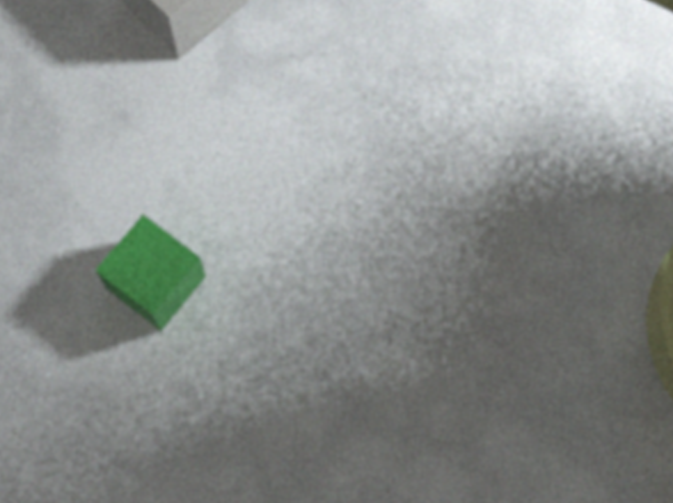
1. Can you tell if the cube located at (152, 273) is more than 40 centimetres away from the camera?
Yes.
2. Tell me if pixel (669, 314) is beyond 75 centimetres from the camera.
No.
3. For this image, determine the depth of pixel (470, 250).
62.8 centimetres.
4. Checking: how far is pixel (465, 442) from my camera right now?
60.3 centimetres.
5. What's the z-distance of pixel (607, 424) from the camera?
60.6 centimetres.
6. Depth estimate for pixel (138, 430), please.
60.3 centimetres.
